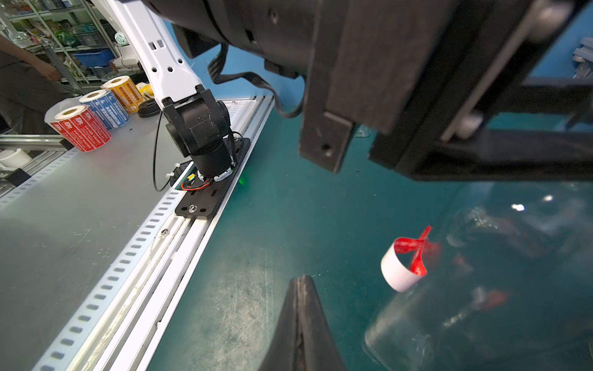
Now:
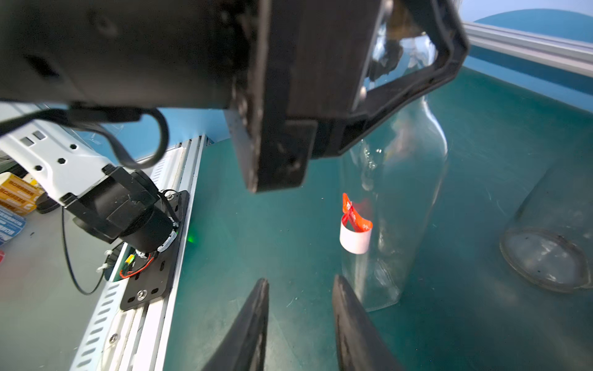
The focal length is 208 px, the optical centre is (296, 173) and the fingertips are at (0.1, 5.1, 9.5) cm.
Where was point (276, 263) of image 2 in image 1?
[309, 235]
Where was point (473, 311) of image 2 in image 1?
out of view
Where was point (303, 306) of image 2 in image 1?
[323, 285]
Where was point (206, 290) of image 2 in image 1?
[242, 228]
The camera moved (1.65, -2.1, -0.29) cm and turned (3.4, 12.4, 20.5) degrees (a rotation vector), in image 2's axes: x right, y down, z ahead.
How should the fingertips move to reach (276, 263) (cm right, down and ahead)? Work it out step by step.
In image 1: (309, 235)
Lens distortion: small, but non-square pixels can throw off triangulation
Estimated depth ≈ 30.2 cm
Right of the camera ≈ -2.9 cm
Down from the camera ≈ 12.2 cm
From the fingertips = (right, down, depth) - fingertips = (-2.9, 12.2, 30.2) - (0.1, 5.1, 9.5) = (-3.0, 7.1, 20.7) cm
Would closing now pinch that exact spot? no
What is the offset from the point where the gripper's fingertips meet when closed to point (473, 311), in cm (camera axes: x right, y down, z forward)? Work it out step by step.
In image 1: out of view, so can't triangulate
Estimated depth ≈ 21.8 cm
Right of the camera ≈ 18.5 cm
Down from the camera ≈ 13.5 cm
From the fingertips = (right, down, depth) - fingertips = (18.5, 13.5, 21.8) - (0.1, 5.1, 9.5) = (18.4, 8.4, 12.3) cm
Would closing now pinch that exact spot? no
